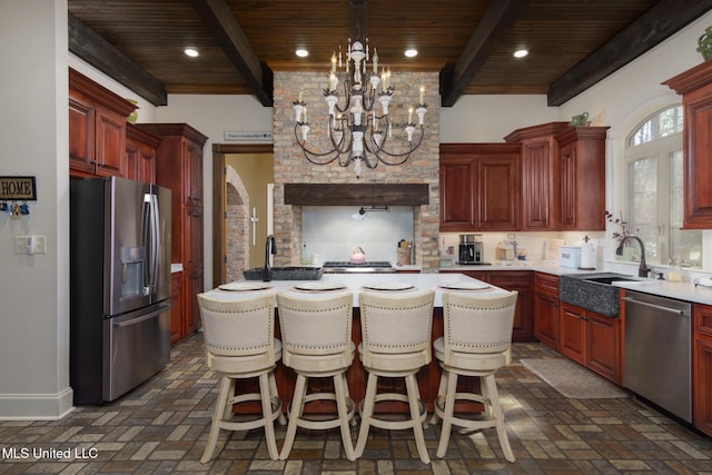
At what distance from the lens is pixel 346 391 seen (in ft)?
8.71

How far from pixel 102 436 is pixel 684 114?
465 cm

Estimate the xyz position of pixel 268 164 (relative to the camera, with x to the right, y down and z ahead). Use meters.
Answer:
(-1.89, -1.59, 8.92)

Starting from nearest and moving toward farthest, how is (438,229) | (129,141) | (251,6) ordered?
1. (251,6)
2. (129,141)
3. (438,229)

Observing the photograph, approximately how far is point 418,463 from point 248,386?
1.21 m

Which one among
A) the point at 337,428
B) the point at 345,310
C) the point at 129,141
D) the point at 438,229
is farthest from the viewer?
the point at 438,229

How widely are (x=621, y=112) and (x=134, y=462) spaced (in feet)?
17.4

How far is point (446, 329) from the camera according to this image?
2.37 metres

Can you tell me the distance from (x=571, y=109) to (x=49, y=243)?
19.4ft

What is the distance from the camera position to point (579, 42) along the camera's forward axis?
433 cm

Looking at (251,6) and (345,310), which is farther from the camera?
(251,6)

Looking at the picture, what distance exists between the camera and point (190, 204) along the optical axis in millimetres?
5207

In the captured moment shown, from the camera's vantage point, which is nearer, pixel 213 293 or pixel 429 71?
pixel 213 293

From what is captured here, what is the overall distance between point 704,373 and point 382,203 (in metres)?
3.41

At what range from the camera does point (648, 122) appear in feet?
13.7

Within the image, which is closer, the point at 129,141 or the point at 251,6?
the point at 251,6

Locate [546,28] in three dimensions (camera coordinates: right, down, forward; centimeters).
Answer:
(185, -203, 400)

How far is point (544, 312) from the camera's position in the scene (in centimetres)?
471

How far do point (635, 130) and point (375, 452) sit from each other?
4154mm

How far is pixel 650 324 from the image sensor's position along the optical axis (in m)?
3.01

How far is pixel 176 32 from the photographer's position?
160 inches

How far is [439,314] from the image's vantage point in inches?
112

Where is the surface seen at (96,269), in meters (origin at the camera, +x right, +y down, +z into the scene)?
(-1.96, 0.24, 3.10)
